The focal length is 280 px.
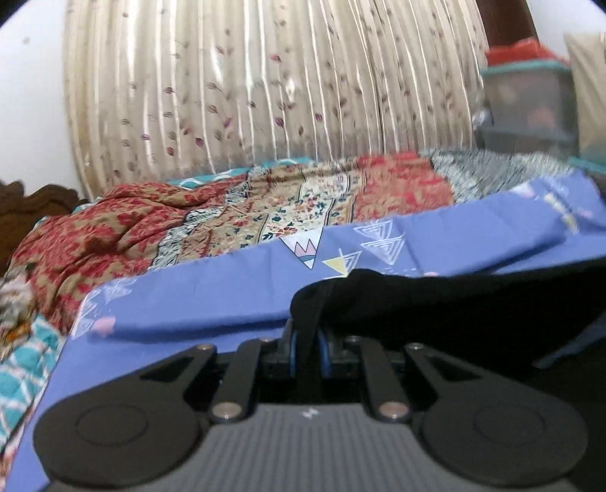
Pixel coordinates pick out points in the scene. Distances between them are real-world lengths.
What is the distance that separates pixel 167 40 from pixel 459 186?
120.1cm

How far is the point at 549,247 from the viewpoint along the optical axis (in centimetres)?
42.8

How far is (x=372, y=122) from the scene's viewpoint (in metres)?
1.04

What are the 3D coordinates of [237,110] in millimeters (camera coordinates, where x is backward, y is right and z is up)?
(-963, -284, 585)

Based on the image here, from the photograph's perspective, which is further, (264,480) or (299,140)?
(299,140)

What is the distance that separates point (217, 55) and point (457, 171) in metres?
0.96

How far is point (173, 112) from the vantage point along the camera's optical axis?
928 millimetres

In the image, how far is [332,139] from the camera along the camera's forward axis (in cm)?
106.2

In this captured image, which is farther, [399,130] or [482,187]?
[399,130]

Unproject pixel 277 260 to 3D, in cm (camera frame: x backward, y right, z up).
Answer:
(-48.7, -5.7, 0.0)

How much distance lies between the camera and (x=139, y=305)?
459mm

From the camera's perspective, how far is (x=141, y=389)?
0.200 feet

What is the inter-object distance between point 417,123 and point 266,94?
642 mm

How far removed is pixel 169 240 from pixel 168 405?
23.50 inches

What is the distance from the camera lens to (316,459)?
4.6 cm

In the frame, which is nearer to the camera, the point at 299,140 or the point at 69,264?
the point at 69,264

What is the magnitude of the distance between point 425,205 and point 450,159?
13.39 inches

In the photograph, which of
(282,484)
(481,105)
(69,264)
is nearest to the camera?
(282,484)

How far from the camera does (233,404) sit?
0.06 metres

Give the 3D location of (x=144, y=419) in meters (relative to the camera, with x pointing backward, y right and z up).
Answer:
(-0.051, -0.040, -0.038)

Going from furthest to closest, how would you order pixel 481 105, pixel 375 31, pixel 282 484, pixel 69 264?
pixel 481 105, pixel 375 31, pixel 69 264, pixel 282 484

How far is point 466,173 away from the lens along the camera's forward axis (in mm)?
616

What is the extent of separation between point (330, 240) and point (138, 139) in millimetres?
1019
